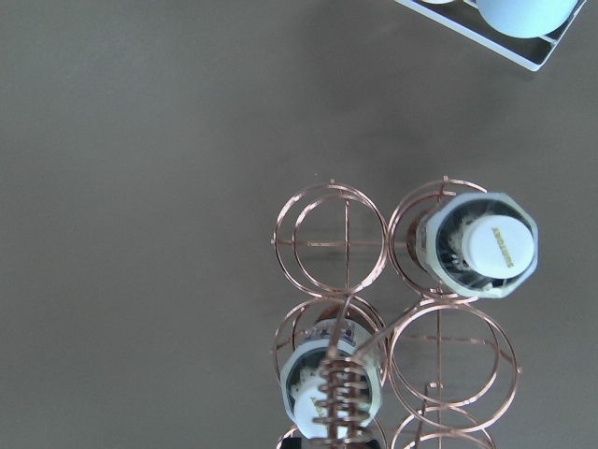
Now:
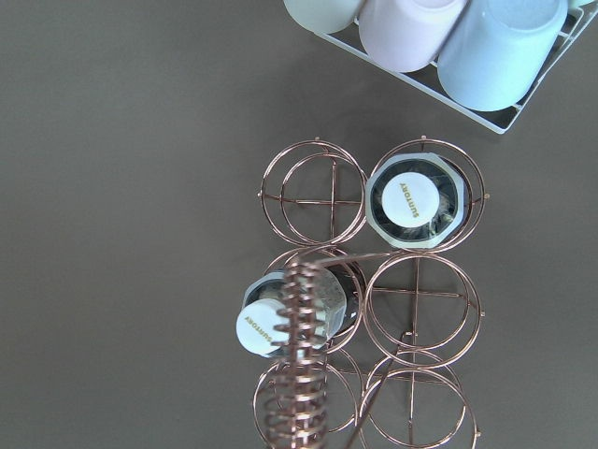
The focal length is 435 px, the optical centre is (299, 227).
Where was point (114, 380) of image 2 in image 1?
[161, 303]
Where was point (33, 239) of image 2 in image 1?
[76, 168]
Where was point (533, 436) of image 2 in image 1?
[582, 347]
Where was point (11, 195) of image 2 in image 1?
[52, 123]
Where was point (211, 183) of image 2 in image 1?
[257, 105]
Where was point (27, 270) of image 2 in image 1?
[71, 199]
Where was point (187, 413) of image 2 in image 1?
[234, 334]
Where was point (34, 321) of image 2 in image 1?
[79, 248]
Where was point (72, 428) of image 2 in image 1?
[120, 352]
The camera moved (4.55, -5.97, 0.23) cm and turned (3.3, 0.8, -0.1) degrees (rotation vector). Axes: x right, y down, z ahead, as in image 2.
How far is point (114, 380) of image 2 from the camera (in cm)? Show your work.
Match in image 1: (161, 303)
Lens distortion: small
Without the rotation = (161, 303) rotated by (-3.3, -0.8, 0.1) degrees = (152, 329)
Parallax in y = 329 - 380 = -51 px
Pixels from centre = 329 - 227 = 102 px
Depth = (focal length × move down - pixels from centre × move ahead) / parallax = (435 × (-5.97) - 102 × 0.23) / (-51) = (-2596.95 - 23.46) / (-51) = -2620.41 / (-51) = 51.4 cm
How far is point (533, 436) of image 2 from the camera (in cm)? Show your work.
Match in image 1: (582, 347)
Lens distortion: small
Without the rotation = (582, 347) rotated by (-3.3, -0.8, 0.1) degrees = (578, 374)
Parallax in y = 374 - 436 = -62 px
Pixels from centre = 374 - 227 = 147 px
Depth = (focal length × move down - pixels from centre × move ahead) / parallax = (435 × (-5.97) - 147 × 0.23) / (-62) = (-2596.95 - 33.81) / (-62) = -2630.76 / (-62) = 42.4 cm
